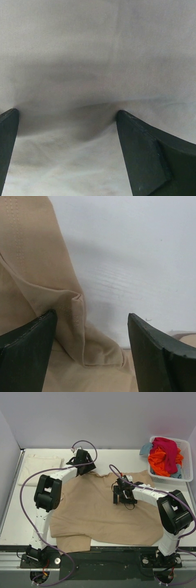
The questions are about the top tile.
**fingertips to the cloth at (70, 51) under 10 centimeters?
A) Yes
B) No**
A

